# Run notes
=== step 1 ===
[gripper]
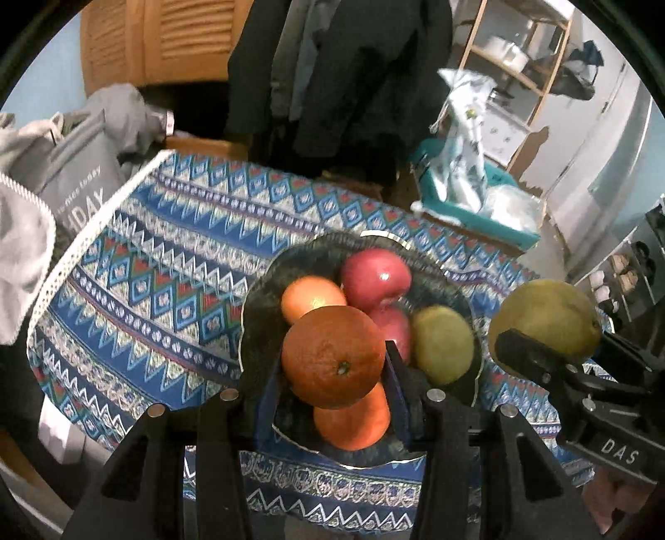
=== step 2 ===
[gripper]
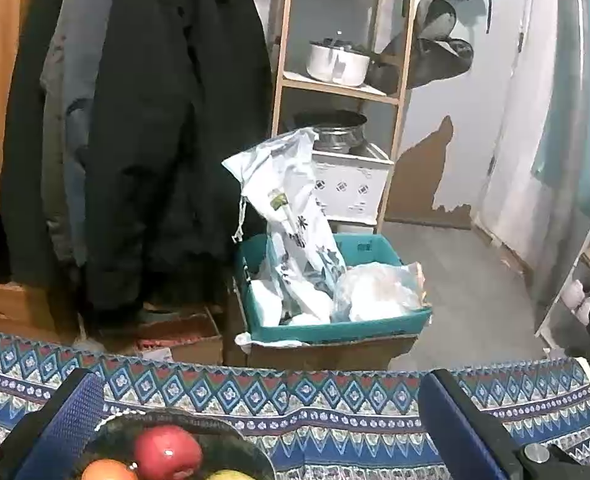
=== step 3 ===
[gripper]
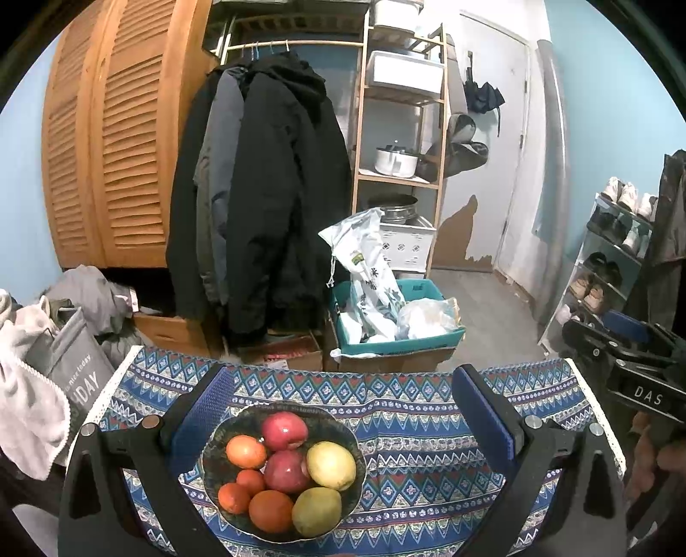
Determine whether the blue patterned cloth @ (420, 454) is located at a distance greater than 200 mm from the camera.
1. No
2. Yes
2
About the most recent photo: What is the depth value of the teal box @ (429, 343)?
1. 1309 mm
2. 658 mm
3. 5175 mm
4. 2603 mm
2
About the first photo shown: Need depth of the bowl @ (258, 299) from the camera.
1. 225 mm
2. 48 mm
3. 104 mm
1
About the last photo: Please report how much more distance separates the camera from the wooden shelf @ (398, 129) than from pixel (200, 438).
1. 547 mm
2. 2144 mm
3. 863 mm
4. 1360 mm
3
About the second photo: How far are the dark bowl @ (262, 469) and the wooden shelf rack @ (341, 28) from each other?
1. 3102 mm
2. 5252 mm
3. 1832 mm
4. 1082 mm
4
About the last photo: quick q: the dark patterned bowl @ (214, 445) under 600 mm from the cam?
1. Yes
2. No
1
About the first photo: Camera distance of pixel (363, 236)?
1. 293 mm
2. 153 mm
1
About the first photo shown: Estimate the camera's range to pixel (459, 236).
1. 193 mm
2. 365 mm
2
